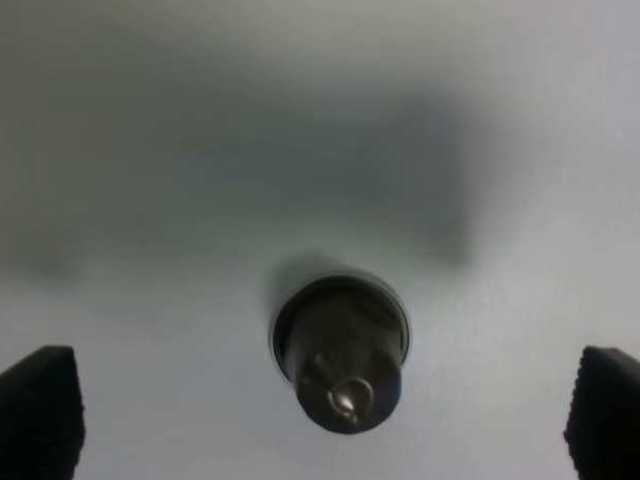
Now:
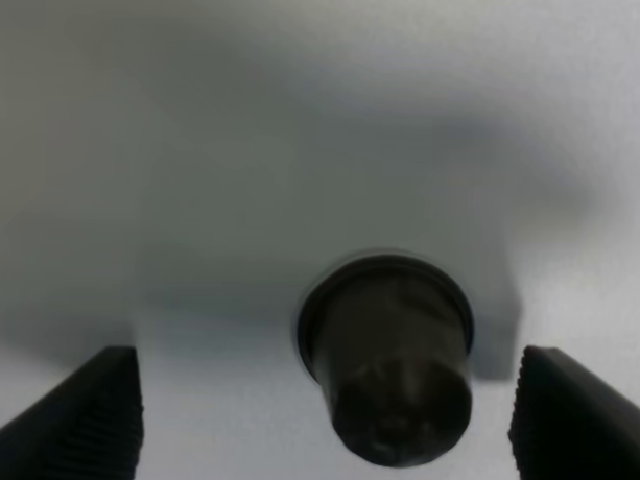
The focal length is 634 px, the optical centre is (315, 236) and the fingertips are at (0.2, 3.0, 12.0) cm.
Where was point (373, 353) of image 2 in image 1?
[328, 343]
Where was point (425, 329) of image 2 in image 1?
[369, 329]
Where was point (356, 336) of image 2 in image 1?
[316, 334]
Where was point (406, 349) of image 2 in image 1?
[354, 340]
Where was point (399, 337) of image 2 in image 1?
[349, 334]
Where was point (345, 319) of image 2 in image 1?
[308, 323]
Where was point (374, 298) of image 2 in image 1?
[331, 307]
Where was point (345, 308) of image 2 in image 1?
[308, 315]
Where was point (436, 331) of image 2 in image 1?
[378, 331]
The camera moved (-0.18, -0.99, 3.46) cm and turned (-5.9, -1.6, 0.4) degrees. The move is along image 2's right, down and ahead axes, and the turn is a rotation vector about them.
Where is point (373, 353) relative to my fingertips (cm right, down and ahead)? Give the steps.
Same point in image 1: (328, 343)
Lens distortion: small
With the camera's turn undone = (328, 343) rotated by (5.9, 1.6, -0.4) degrees = (346, 277)
Parallax in y = 277 - 353 = -76 px
Pixels from centre = 277 - 236 = 41 px
Depth = (focal length * move down - pixels from centre * move ahead) / parallax = (634 * (-0.99) - 41 * 3.46) / (-76) = (-627.66 - 141.86) / (-76) = -769.52 / (-76) = 10.1 cm
Right of the camera = (x - centre x) * depth / focal length = (373 - 315) * 10.1 / 634 = 0.9 cm
Down from the camera = (y - centre y) * depth / focal length = (353 - 236) * 10.1 / 634 = 1.9 cm
From the fingertips = (right, down, depth) - fingertips = (0.9, 1.9, 10.1) - (0.2, 3.0, 12.0) = (0.7, -1.1, -1.9) cm
Between the fingers? maybe
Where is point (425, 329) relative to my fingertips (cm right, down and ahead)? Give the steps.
Same point in image 1: (369, 329)
Lens distortion: small
With the camera's turn undone = (369, 329) rotated by (5.9, 1.6, -0.4) degrees = (387, 263)
Parallax in y = 263 - 329 = -66 px
Pixels from centre = 263 - 236 = 27 px
Depth = (focal length * move down - pixels from centre * move ahead) / parallax = (634 * (-0.99) - 27 * 3.46) / (-66) = (-627.66 - 93.42) / (-66) = -721.08 / (-66) = 10.9 cm
Right of the camera = (x - centre x) * depth / focal length = (425 - 315) * 10.9 / 634 = 1.9 cm
Down from the camera = (y - centre y) * depth / focal length = (329 - 236) * 10.9 / 634 = 1.6 cm
From the fingertips = (right, down, depth) - fingertips = (1.9, 1.6, 10.9) - (0.2, 3.0, 12.0) = (1.7, -1.4, -1.1) cm
Between the fingers? maybe
